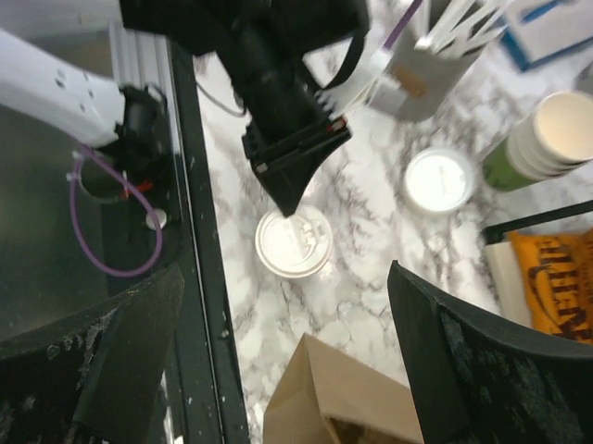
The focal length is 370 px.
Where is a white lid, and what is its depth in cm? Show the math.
Location: (293, 245)
Edge pixels: (257, 249), (332, 236)
Apparent span = √((332 − 257)² + (249 − 236)²) = 76 px
True span ≈ 8.5 cm
Distance = focal length × true span ÷ apparent span = 370 × 8.5 ÷ 76 = 41.4 cm
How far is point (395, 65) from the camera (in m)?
0.497
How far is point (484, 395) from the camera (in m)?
0.072
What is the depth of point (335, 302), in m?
0.513
